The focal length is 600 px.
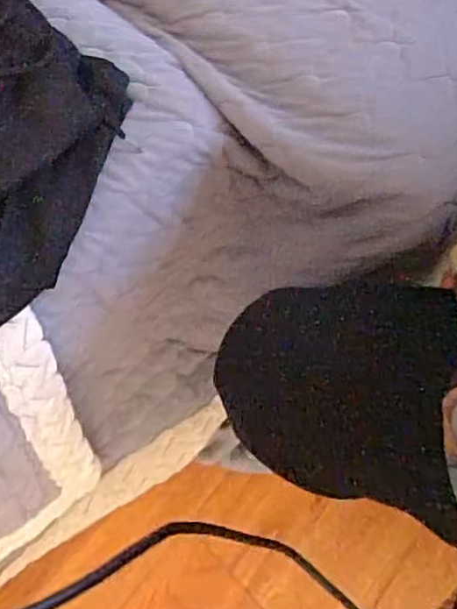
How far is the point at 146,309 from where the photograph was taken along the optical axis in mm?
625

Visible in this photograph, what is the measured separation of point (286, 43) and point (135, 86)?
0.439ft

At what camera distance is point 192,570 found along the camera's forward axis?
2.559 feet

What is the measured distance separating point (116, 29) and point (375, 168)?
255mm

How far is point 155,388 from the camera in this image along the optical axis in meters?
0.688

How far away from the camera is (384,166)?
46.4 cm

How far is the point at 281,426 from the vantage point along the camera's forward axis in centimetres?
47.4

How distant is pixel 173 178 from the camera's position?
0.479 metres

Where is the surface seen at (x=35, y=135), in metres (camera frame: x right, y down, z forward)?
(-0.139, -0.121, 0.413)

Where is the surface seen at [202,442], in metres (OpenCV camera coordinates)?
(-0.030, 0.137, 0.719)

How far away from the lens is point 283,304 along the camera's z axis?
49.7cm

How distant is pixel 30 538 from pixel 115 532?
14.7 cm

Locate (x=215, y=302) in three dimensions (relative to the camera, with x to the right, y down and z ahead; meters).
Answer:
(-0.015, -0.008, 0.656)

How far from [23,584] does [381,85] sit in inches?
27.14

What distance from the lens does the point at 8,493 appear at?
1.839ft

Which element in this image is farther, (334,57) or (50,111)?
(334,57)

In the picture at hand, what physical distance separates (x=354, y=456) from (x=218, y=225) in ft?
0.768

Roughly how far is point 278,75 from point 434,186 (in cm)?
15.2

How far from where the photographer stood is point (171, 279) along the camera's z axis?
2.010 feet
